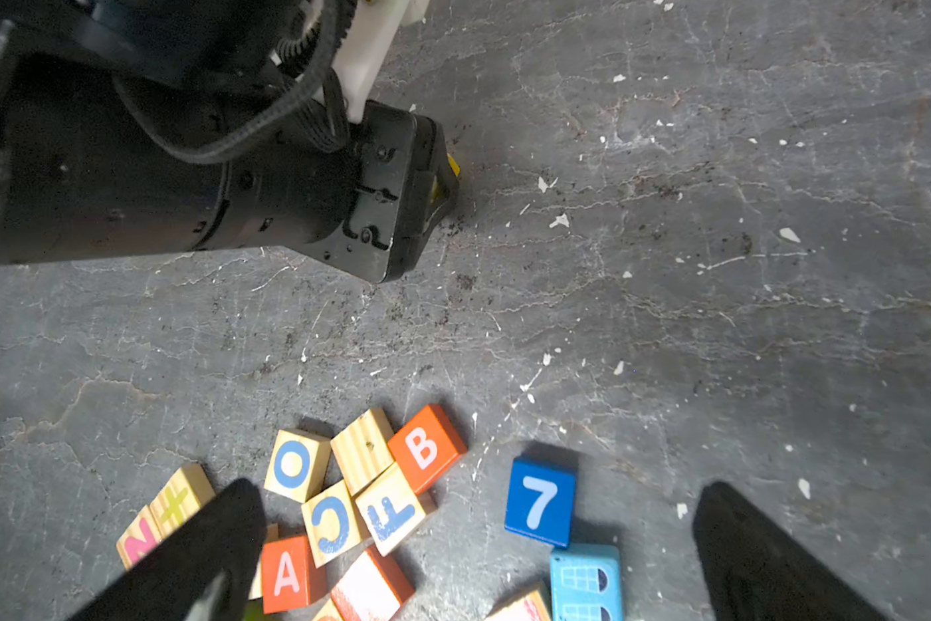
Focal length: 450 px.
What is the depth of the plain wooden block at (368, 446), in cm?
23.5
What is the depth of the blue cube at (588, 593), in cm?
18.9
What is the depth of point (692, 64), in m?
0.257
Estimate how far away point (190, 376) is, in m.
0.308
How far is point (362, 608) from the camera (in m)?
0.216
